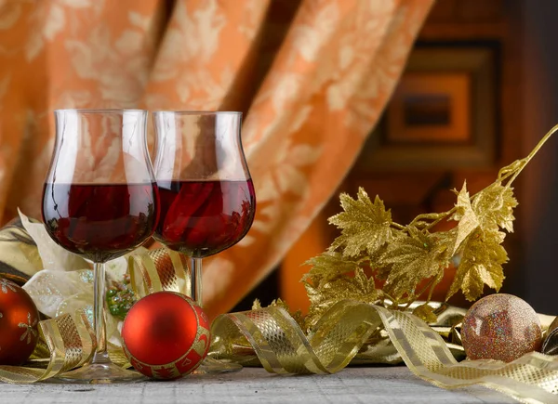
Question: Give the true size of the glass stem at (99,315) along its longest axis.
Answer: Roughly 6.9 cm

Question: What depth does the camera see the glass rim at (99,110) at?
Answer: Roughly 84.9 cm

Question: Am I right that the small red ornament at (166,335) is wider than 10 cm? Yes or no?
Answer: No

